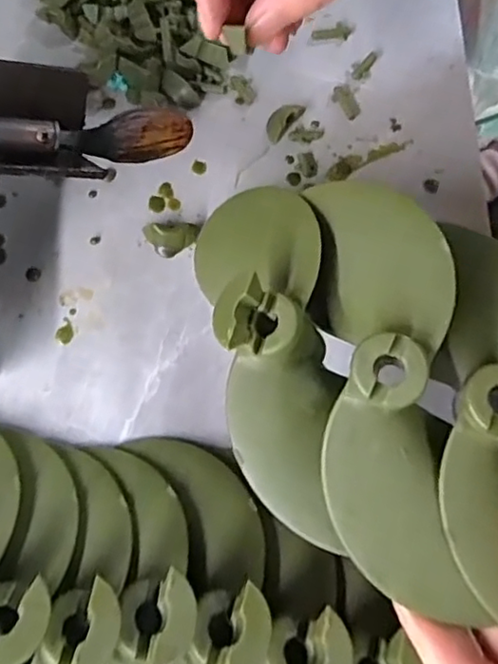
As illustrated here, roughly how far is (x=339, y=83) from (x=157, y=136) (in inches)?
4.95

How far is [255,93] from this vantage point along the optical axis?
12.24 inches

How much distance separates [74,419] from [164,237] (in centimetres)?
9.3

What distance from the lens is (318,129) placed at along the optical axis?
1.021 feet

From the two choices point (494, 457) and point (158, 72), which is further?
point (158, 72)

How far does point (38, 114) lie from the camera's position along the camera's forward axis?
0.760 ft

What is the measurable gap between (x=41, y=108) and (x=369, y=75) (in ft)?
0.591

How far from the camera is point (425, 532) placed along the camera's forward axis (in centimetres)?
21.1

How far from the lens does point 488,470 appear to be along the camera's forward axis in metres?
0.211

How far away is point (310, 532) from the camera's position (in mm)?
215

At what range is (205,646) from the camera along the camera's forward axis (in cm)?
21.9

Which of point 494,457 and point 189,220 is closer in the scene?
point 494,457

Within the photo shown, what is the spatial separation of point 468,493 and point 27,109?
21.2 cm

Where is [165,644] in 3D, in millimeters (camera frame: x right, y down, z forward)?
(-27, 93, 205)

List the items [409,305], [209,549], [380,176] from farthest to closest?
[380,176], [209,549], [409,305]

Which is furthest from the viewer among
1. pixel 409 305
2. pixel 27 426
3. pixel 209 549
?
pixel 27 426

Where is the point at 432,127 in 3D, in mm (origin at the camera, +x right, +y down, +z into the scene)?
(97, -111, 318)

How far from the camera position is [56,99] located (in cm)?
23.3

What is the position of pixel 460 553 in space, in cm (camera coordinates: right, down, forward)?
(6.4, 6.5, 21.0)

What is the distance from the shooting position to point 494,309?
8.95 inches

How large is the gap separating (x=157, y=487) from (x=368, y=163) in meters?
0.187

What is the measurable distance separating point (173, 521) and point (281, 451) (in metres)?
0.059
